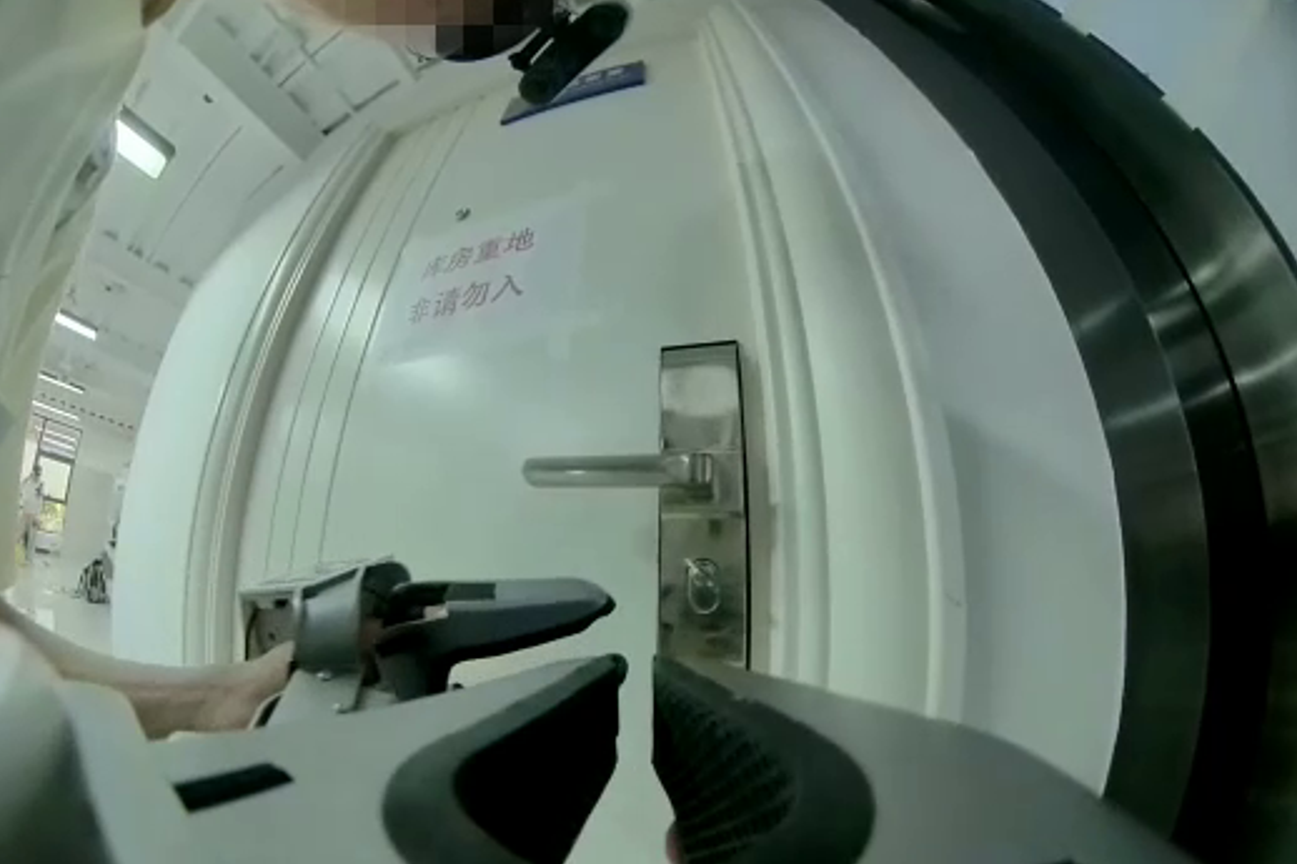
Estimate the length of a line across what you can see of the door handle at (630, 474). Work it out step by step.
Physical size ≈ 13.0 cm
Edges: (524, 474), (714, 474)
Size in the image = 714 - 524 = 190 px
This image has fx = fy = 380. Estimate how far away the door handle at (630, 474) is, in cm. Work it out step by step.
Depth = focal length · physical size / size in the image = 380 · 13.0 / 190 = 26.0 cm
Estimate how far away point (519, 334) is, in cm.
38.1
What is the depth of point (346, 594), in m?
0.130
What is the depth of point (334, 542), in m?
0.388
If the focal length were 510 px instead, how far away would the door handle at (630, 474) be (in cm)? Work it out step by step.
Depth = focal length · physical size / size in the image = 510 · 13.0 / 190 = 34.9 cm
